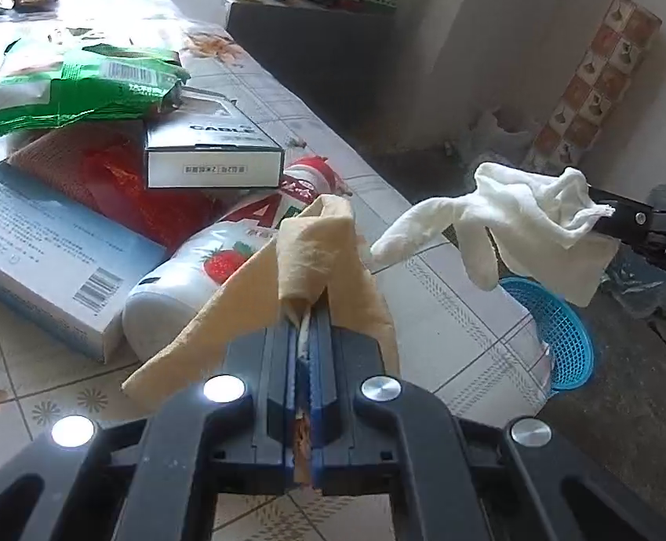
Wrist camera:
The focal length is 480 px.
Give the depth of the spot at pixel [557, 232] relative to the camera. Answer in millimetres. 192 mm
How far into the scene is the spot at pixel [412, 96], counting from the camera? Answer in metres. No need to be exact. 1.41 m
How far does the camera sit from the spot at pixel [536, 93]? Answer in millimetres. 1645 mm
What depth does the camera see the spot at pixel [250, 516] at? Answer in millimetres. 206 mm
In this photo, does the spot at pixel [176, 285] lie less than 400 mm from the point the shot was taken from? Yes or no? yes
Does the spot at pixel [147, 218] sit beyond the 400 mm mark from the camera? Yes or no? no
